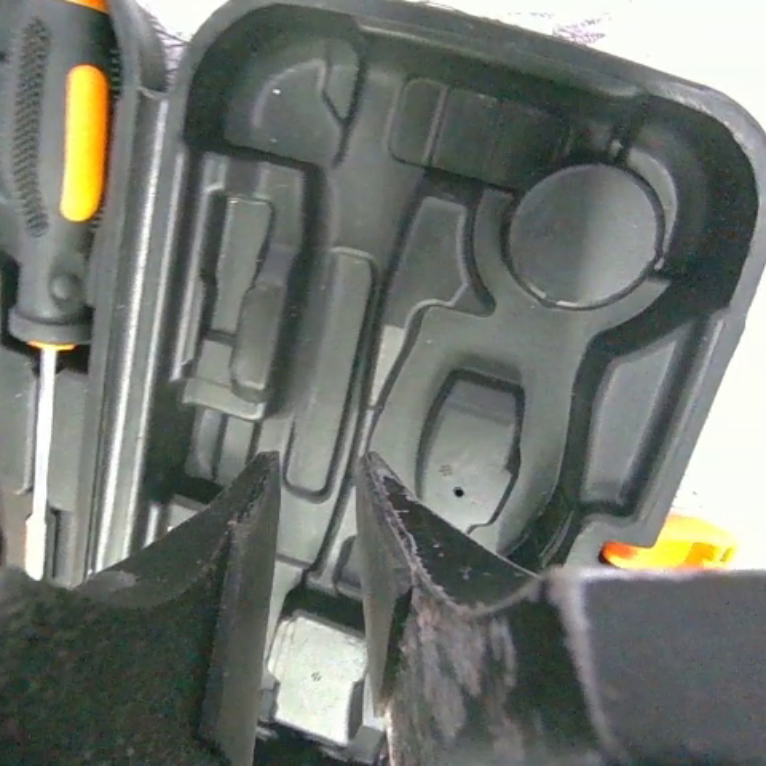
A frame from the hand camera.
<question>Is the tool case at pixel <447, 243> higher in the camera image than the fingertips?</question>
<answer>Yes.</answer>
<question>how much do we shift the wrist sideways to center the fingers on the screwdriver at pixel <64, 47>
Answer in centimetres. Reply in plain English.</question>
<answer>My estimate is 6.5 centimetres to the left.</answer>
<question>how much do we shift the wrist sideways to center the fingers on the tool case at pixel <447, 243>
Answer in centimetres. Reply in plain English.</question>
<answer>My estimate is 3.5 centimetres to the right.</answer>
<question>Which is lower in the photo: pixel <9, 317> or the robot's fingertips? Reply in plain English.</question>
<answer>In the photo, the robot's fingertips appear lower than pixel <9, 317>.</answer>
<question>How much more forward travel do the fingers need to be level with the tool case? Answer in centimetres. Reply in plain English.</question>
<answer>Approximately 5.9 centimetres.</answer>
